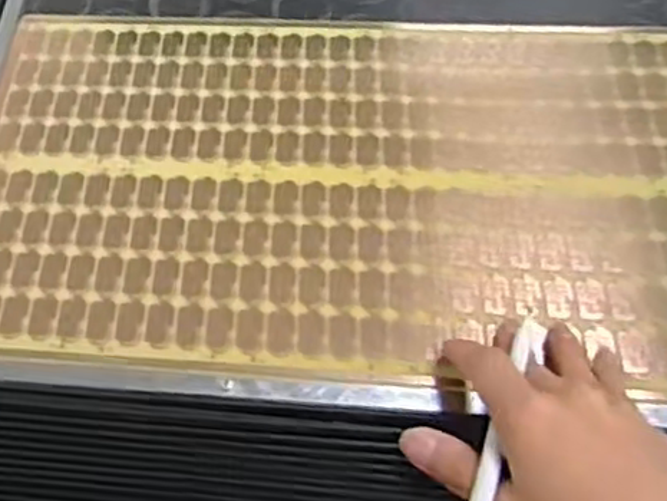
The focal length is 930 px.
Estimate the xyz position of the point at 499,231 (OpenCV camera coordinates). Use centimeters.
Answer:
(9.2, -1.0, 56.5)

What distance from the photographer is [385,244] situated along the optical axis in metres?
0.56

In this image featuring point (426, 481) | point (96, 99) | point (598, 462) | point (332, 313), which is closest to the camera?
point (598, 462)

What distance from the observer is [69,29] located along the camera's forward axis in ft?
2.13

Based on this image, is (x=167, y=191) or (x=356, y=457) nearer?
(x=356, y=457)

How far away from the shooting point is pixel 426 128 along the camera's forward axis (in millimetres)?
614

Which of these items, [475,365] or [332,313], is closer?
[475,365]

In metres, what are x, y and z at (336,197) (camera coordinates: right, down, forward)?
(0.000, -0.032, 0.573)

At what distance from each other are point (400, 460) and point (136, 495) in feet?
0.44

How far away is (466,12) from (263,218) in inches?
9.46

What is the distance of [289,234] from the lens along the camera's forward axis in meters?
0.55

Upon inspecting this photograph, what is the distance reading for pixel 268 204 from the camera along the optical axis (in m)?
0.57

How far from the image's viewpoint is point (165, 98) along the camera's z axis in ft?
2.01

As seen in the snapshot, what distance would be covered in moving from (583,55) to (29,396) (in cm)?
42.4

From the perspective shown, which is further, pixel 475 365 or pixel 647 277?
pixel 647 277

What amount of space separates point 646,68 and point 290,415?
0.35 metres

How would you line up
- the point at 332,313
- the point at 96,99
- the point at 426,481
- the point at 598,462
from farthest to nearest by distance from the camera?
the point at 96,99 > the point at 332,313 > the point at 426,481 > the point at 598,462

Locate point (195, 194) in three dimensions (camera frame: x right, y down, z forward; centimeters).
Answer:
(-8.5, -3.4, 56.6)

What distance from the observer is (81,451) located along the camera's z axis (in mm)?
471

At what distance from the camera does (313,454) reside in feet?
1.54

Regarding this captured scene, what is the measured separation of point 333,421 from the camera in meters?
0.48

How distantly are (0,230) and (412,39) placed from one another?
1.023 feet

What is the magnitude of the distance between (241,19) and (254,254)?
0.21 meters
